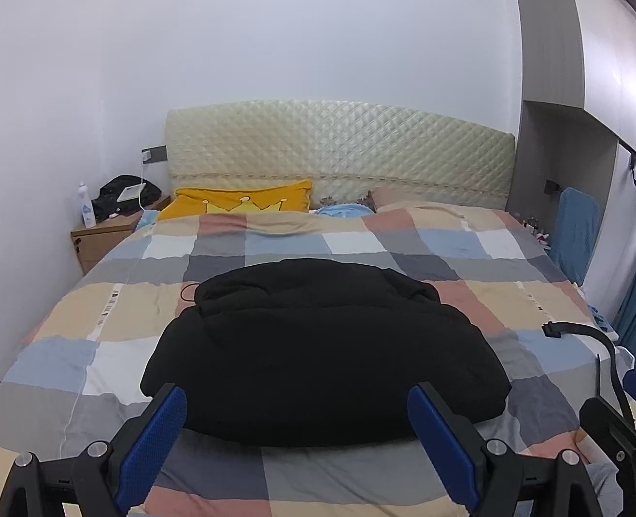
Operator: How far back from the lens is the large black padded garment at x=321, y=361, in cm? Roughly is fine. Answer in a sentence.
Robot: Seen from the camera, the large black padded garment at x=321, y=361 lies at a depth of 35 centimeters.
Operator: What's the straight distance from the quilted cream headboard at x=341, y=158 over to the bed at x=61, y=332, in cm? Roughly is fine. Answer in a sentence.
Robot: The distance from the quilted cream headboard at x=341, y=158 to the bed at x=61, y=332 is 126 centimeters.
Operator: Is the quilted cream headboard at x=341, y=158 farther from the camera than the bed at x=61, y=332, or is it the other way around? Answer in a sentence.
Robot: Of the quilted cream headboard at x=341, y=158 and the bed at x=61, y=332, the one farther from the camera is the quilted cream headboard.
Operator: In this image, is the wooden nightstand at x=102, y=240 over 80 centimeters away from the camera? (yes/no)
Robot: Yes
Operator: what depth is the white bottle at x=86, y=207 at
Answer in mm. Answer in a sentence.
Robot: The depth of the white bottle at x=86, y=207 is 1059 millimeters.
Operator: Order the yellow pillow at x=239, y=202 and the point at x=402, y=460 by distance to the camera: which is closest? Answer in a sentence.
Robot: Of the yellow pillow at x=239, y=202 and the point at x=402, y=460, the camera is closer to the point at x=402, y=460.
